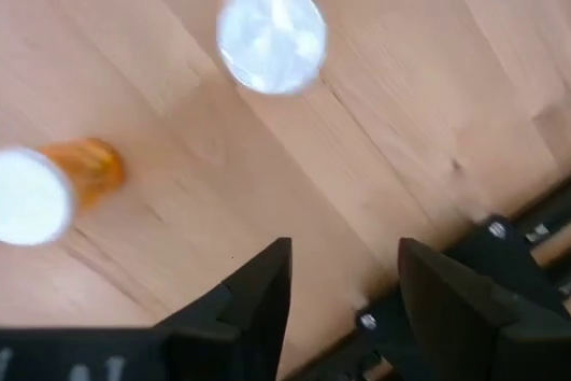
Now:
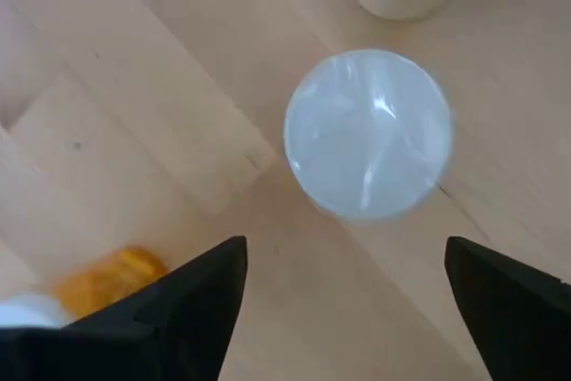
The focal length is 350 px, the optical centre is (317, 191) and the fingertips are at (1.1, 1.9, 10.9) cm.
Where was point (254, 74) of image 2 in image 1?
out of view
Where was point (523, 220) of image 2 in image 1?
[392, 124]
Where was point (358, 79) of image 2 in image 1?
[265, 0]
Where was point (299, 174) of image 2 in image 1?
[230, 62]
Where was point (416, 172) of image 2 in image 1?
[303, 64]
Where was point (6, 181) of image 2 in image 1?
out of view
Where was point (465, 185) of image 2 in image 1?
[352, 96]
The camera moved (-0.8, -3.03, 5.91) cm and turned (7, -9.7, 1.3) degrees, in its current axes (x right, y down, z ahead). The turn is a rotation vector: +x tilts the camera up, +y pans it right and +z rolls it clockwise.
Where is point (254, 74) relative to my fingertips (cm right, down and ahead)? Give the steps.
Same point in image 1: out of view, so can't triangulate
Depth by eye ~ 15.5 cm
Right of the camera = (x - centre x) * depth / focal length = (254 - 317) * 15.5 / 350 = -2.8 cm
Down from the camera = (y - centre y) * depth / focal length = (74 - 191) * 15.5 / 350 = -5.2 cm
Offset = (right, down, depth) - fingertips = (-2.8, -5.2, 15.5) - (1.1, 1.9, 10.9) = (-3.9, -7.1, 4.6) cm
Between the fingers? no
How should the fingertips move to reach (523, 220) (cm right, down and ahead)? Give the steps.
Same point in image 1: (392, 124)
Lens distortion: small
Without the rotation = (392, 124) rotated by (-7, 9.7, -1.3) degrees = (454, 163)
Disparity in x = 454 - 523 = -69 px
Pixels from centre = 454 - 317 = 137 px
Depth = (focal length * move right - pixels from centre * move ahead) / disparity = (350 * (-0.8) - 137 * 5.91) / (-69) = (-280 - 809.67) / (-69) = -1089.67 / (-69) = 15.8 cm
Right of the camera = (x - centre x) * depth / focal length = (523 - 317) * 15.8 / 350 = 9.3 cm
Down from the camera = (y - centre y) * depth / focal length = (220 - 191) * 15.8 / 350 = 1.3 cm
Offset = (right, down, depth) - fingertips = (9.3, 1.3, 15.8) - (1.1, 1.9, 10.9) = (8.2, -0.6, 4.9) cm
Between the fingers? no
